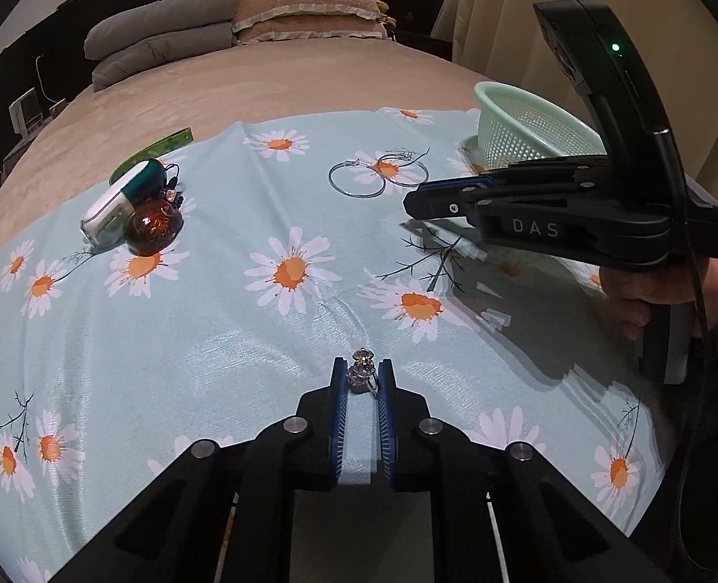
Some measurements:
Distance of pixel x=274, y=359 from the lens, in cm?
13.1 centimetres
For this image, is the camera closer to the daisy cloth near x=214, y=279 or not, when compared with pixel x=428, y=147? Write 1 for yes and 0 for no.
1
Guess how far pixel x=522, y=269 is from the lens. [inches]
7.3 inches
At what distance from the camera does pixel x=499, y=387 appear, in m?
0.133 metres
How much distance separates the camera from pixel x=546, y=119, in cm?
28.7 centimetres
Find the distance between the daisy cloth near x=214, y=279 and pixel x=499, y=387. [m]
0.162 metres
